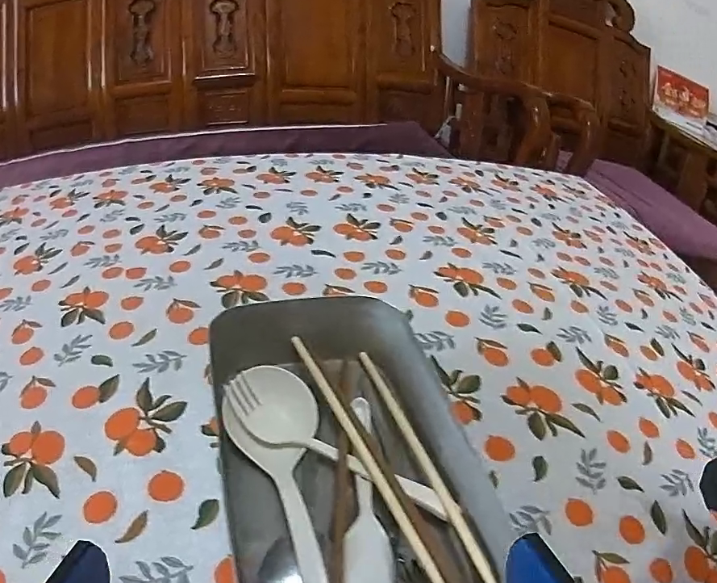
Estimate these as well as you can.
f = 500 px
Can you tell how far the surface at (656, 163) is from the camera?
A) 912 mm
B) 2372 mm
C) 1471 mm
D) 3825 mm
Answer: C) 1471 mm
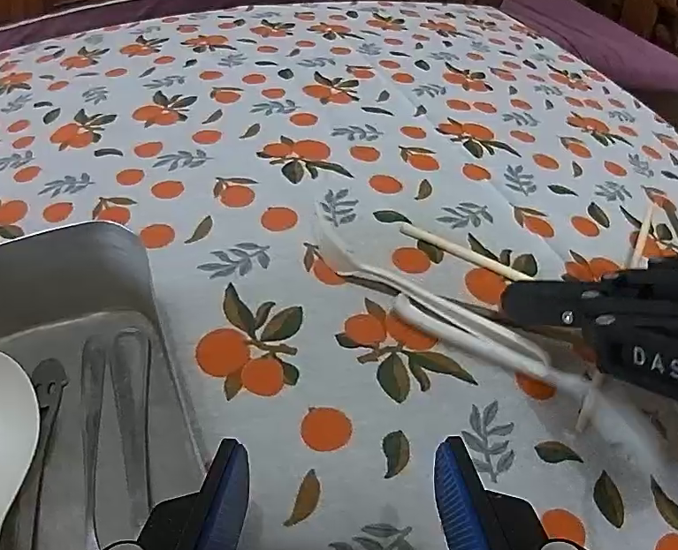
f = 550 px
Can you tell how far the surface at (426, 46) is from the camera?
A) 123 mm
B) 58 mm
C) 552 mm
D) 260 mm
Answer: C) 552 mm
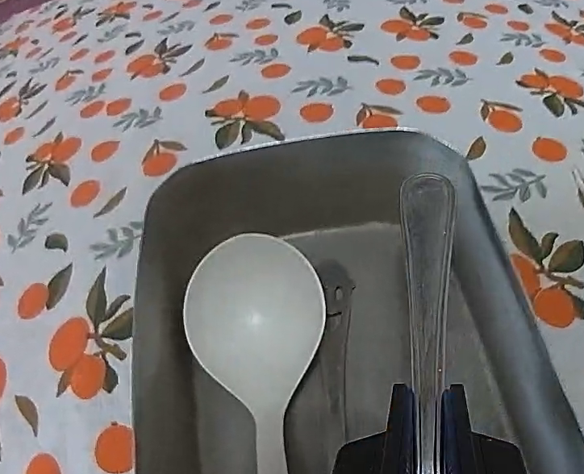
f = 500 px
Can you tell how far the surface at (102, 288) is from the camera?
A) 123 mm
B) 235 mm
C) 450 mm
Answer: B) 235 mm
